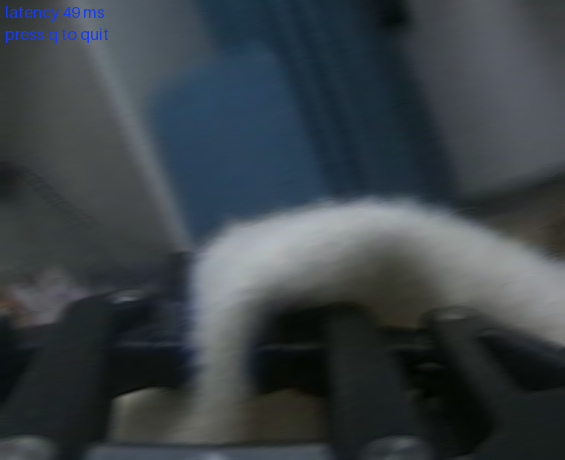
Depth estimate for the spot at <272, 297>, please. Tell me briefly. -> It's about 108mm away.
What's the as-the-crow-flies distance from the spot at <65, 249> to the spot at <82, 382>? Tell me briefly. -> Around 1848mm.
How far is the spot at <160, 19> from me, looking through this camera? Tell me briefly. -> Around 1987mm.
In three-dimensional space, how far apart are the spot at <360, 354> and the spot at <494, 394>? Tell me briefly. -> My estimate is 21mm.
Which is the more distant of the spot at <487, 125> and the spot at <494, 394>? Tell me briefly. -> It would be the spot at <487, 125>.
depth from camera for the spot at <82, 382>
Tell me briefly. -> 74mm from the camera.
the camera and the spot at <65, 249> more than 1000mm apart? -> Yes.
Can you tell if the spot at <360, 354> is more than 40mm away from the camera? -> Yes.
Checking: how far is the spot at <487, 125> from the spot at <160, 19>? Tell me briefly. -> About 1298mm, straight-line.
